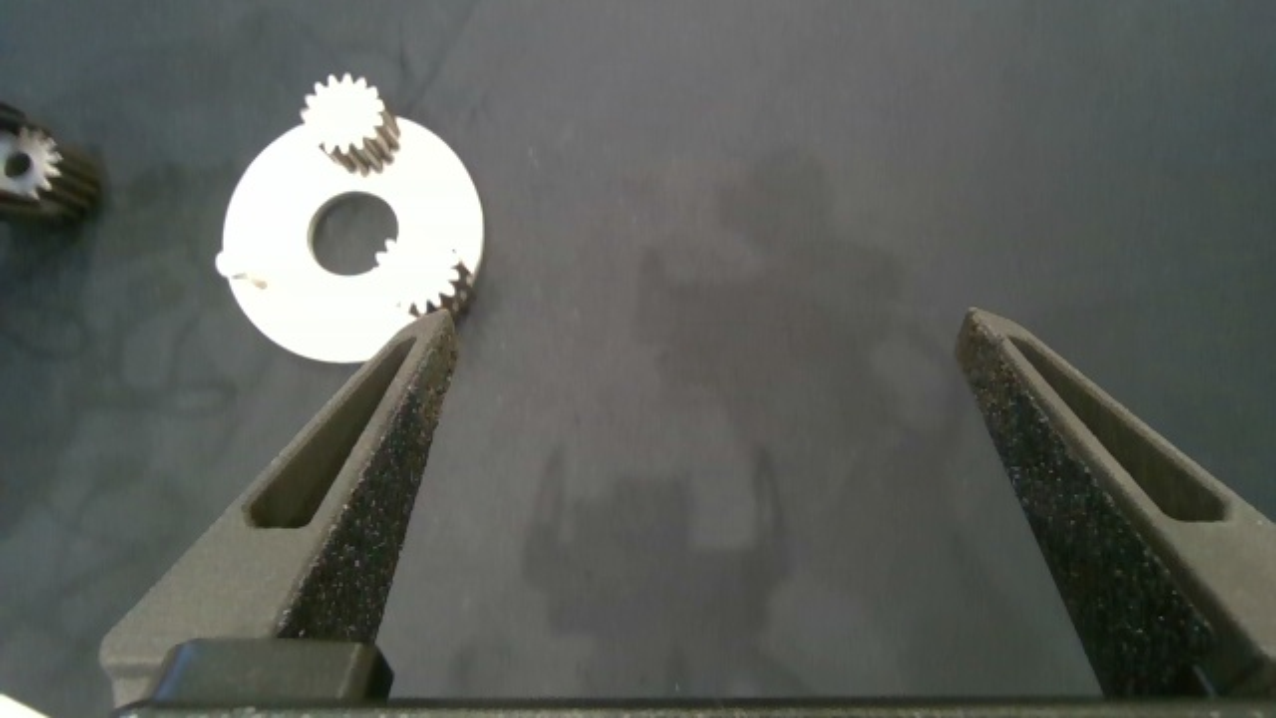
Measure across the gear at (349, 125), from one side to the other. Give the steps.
Real size ≈ 3.9 cm
Edge pixels: (320, 147), (383, 101)
Size in pixels = √((383 - 320)² + (147 - 101)²) = 78 px
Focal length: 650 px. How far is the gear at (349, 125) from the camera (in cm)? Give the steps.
Depth = focal length × real size / size in pixels = 650 × 3.9 / 78 = 32.5 cm
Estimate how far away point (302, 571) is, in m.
0.070
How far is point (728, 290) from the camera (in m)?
0.347
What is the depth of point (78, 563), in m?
0.323
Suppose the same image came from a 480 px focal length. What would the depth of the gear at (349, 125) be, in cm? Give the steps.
Depth = focal length × real size / size in pixels = 480 × 3.9 / 78 = 24.0 cm
